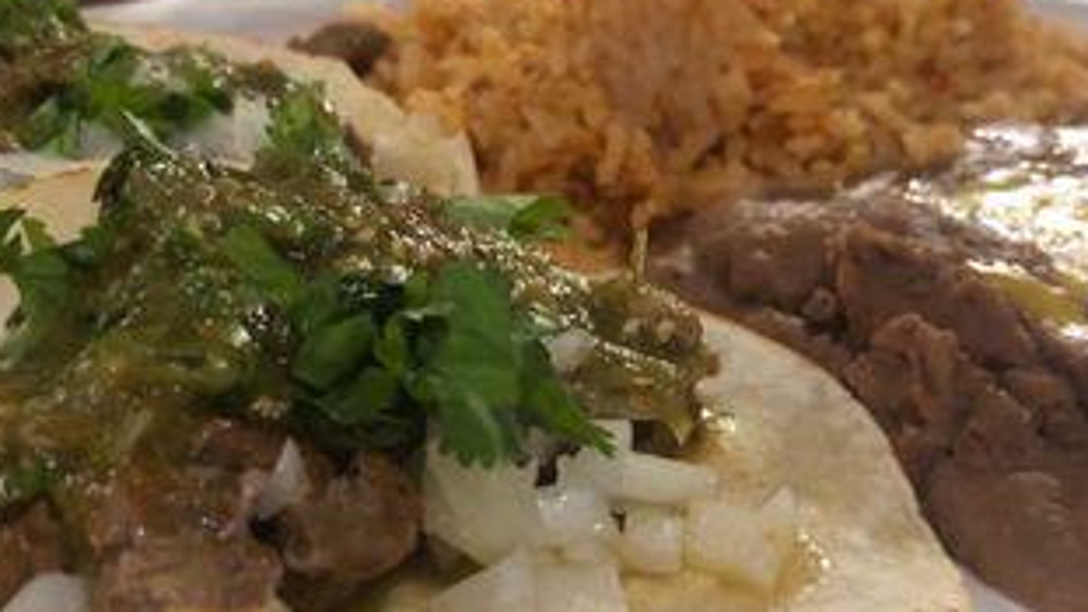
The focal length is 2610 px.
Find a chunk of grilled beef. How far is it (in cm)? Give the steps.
Pixel: (176, 543)
Opposite edges: (85, 543), (274, 550)
Size in pixels = sqrt((274 - 85)**2 + (550 - 543)**2) = 189 px
Real size ~ 2.2 cm
Depth = focal length * real size / size in pixels = 2610 * 2.2 / 189 = 30.4 cm
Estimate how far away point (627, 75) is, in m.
0.50
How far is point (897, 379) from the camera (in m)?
0.40
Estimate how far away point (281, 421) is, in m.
0.32
